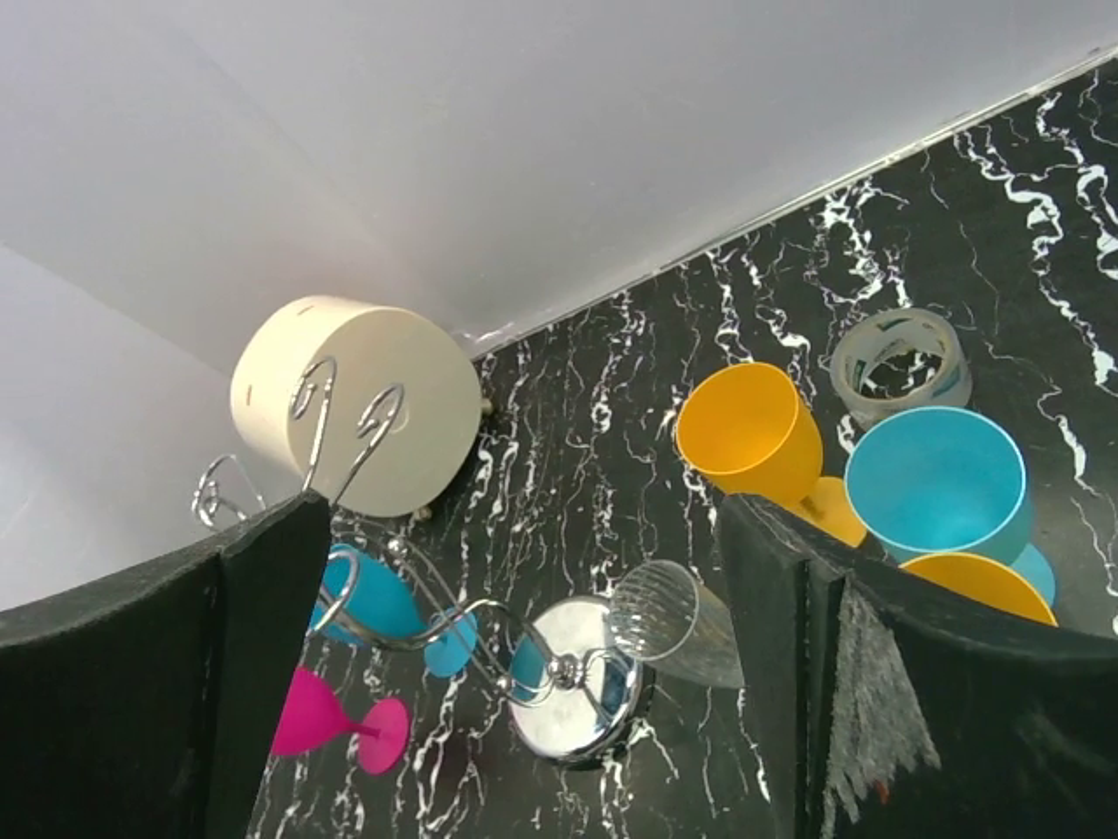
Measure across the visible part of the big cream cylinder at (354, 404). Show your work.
Real size ~ 18.1 cm
Edge pixels: (320, 457), (413, 315)
Apparent size = sqrt((413 - 320)**2 + (457 - 315)**2) = 170 px
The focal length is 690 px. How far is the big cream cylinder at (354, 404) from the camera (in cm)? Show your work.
Distance from the camera = focal length * real size / apparent size = 690 * 18.1 / 170 = 73.5 cm
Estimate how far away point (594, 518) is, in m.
0.688
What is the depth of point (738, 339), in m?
0.691
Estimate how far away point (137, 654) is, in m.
0.078
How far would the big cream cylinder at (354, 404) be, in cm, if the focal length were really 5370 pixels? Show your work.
Distance from the camera = focal length * real size / apparent size = 5370 * 18.1 / 170 = 571.7 cm
